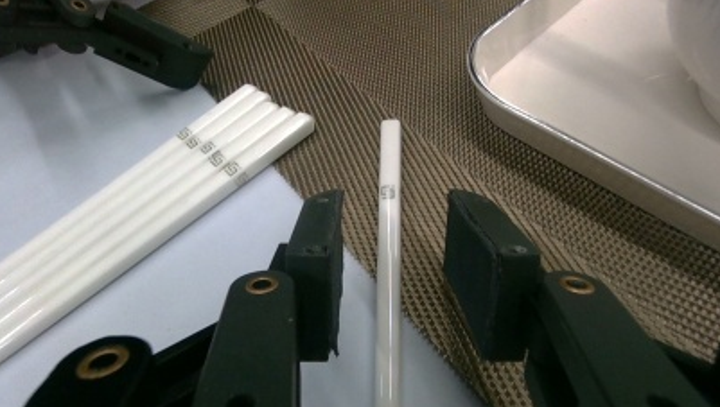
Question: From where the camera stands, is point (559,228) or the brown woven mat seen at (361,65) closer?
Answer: Point (559,228), I think.

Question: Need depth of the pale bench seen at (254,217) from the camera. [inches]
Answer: Roughly 5.3 inches from the viewpoint.

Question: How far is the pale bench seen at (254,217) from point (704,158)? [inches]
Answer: Best guess: 5.9 inches.

